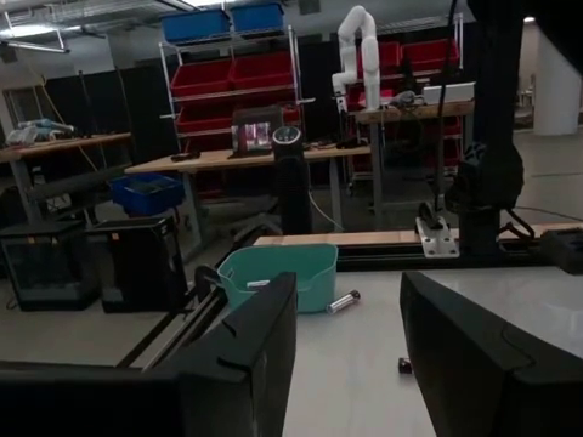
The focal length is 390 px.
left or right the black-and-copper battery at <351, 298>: right
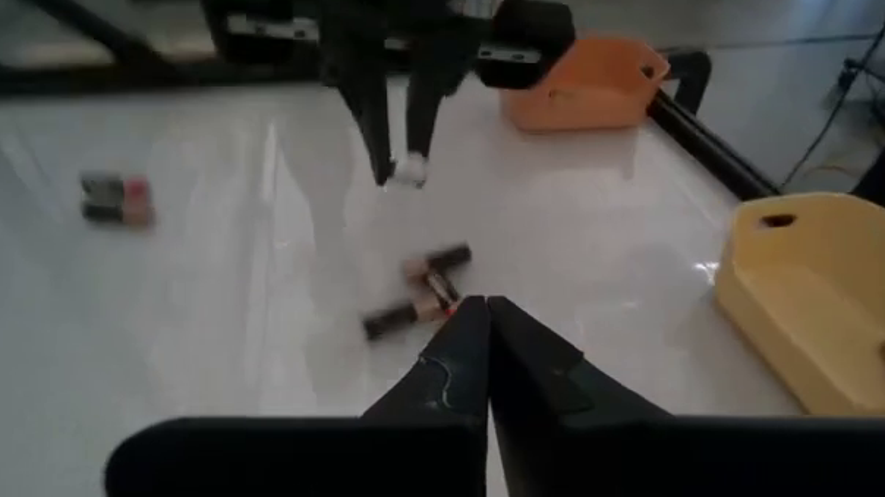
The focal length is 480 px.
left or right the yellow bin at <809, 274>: right
